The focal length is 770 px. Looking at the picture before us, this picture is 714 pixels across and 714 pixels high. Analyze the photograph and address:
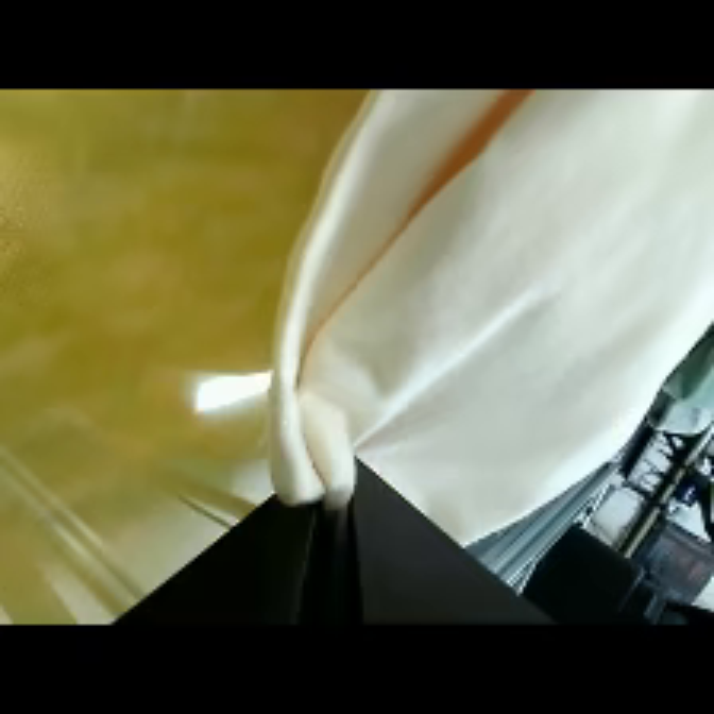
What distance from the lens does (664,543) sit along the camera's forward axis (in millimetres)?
2776

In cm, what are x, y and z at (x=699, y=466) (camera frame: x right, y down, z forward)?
(129.4, 34.5, 269.7)

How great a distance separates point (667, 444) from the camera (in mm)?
2694

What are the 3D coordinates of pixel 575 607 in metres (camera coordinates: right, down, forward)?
(0.204, 0.200, 0.644)

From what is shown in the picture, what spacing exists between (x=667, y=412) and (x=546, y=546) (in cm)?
27.5

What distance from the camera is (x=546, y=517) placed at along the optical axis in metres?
0.662

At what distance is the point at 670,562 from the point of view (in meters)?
2.777

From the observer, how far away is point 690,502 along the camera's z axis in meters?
2.634

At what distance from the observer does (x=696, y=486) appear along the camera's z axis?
2.598m

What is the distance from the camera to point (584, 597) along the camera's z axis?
64.2cm

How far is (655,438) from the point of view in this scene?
3.451 ft

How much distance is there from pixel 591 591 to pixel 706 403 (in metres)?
0.268

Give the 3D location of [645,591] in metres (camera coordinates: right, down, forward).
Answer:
(0.263, 0.187, 0.644)

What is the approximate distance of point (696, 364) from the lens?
77.3 cm
